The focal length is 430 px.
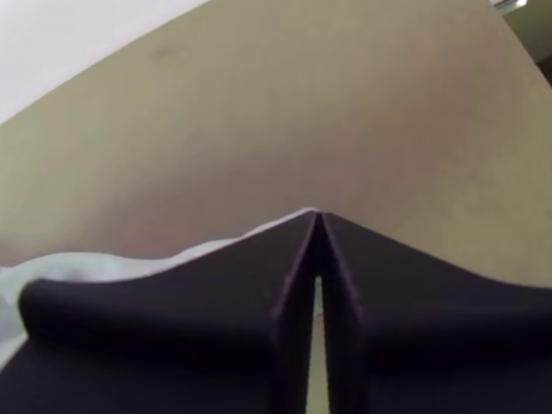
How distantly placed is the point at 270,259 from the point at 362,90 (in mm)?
297

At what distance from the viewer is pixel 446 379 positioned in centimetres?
4.0

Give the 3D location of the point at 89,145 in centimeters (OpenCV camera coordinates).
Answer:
(-19.9, -5.7, 42.6)

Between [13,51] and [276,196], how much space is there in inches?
14.18

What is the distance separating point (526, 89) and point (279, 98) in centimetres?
21.0

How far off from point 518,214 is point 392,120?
0.12 meters

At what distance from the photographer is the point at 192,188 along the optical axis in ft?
1.22

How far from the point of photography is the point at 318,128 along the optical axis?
0.35 metres

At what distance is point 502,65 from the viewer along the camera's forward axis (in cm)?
30.3

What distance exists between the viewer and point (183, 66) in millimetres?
407

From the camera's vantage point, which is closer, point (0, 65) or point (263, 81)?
point (263, 81)

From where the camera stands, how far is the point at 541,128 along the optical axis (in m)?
0.28

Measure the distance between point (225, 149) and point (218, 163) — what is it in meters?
0.01

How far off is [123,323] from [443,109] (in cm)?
32.2

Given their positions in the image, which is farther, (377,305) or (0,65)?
(0,65)

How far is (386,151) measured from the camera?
0.32 meters

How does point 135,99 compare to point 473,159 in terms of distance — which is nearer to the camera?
point 473,159

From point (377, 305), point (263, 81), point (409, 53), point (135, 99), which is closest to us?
point (377, 305)

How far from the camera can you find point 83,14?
1.336 feet

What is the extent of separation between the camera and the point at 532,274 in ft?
0.88

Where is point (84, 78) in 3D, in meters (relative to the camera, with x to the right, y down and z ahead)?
(-0.228, -0.139, 0.453)

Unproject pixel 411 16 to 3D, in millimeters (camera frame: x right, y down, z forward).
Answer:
(119, -165, 339)

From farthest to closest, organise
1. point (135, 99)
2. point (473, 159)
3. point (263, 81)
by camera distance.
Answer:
1. point (135, 99)
2. point (263, 81)
3. point (473, 159)
